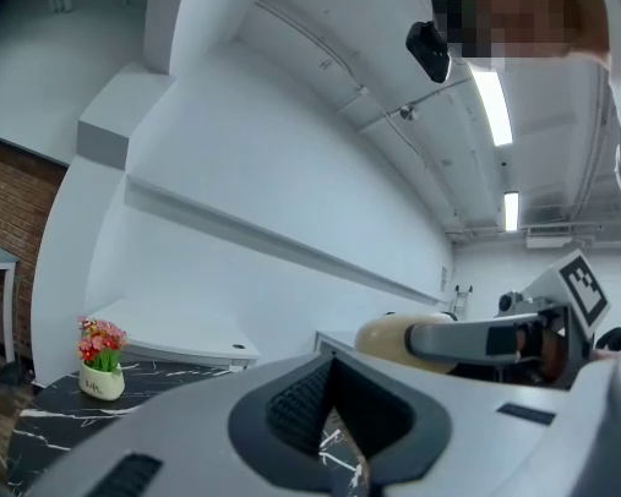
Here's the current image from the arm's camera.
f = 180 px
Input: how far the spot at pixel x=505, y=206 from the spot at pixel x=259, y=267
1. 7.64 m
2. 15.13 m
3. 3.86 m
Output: 3
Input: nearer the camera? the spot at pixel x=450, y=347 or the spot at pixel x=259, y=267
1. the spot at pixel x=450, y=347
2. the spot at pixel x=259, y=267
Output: 1
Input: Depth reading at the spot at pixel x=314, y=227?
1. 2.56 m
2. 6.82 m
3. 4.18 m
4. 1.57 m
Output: 4
